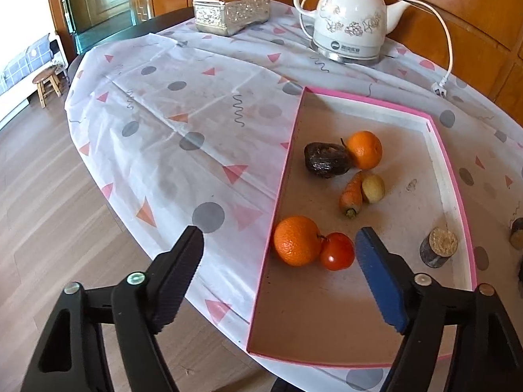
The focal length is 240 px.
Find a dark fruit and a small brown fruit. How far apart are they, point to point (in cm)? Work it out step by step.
Dark fruit: pixel (326, 160), depth ≈ 22.2 cm
Small brown fruit: pixel (374, 188), depth ≈ 21.3 cm
Gap across the image ≈ 5.2 cm
Depth gap = 22.2 - 21.3 = 0.9 cm
Straight-line distance = sqrt(gap across the image^2 + depth gap^2) = sqrt(5.2^2 + 0.9^2) = 5.3 cm
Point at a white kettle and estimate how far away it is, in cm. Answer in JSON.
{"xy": [350, 20], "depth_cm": 37.1}
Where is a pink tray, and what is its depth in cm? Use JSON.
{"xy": [399, 164], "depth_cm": 26.4}
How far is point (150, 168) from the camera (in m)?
0.243
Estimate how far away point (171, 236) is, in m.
0.212
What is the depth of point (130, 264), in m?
0.643
